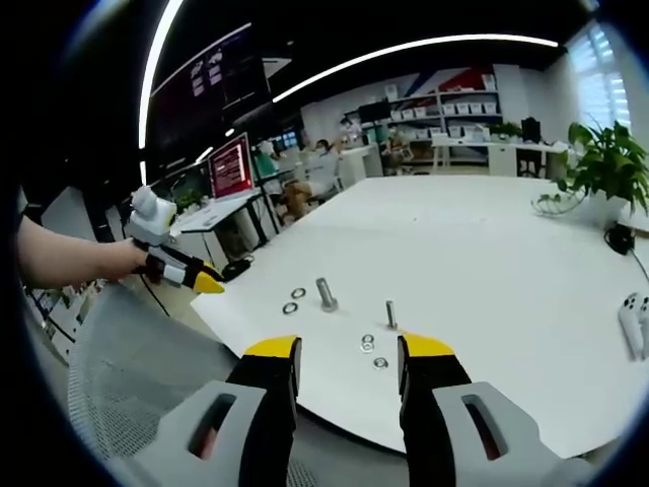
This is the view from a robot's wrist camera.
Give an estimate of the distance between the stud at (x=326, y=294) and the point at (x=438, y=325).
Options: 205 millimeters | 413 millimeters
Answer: 205 millimeters
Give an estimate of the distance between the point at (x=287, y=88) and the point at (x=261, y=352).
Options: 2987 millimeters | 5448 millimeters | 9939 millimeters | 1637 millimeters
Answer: 5448 millimeters
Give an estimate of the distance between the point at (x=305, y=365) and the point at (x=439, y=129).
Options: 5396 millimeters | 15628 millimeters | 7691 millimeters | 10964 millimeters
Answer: 5396 millimeters
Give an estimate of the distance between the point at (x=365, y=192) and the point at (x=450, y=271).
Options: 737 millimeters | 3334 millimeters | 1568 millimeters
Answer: 737 millimeters
